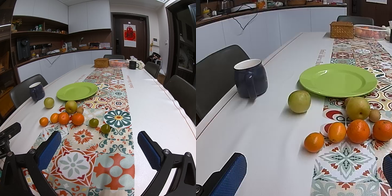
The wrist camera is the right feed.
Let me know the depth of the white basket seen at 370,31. Looking through the camera, the white basket seen at 370,31 is about 99 centimeters away.
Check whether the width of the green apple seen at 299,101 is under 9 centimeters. Yes
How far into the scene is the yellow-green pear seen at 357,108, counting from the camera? Looking through the camera, the yellow-green pear seen at 357,108 is about 31 centimeters away.
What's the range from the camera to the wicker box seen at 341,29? Measured from the camera, the wicker box seen at 341,29 is 99 centimeters away.
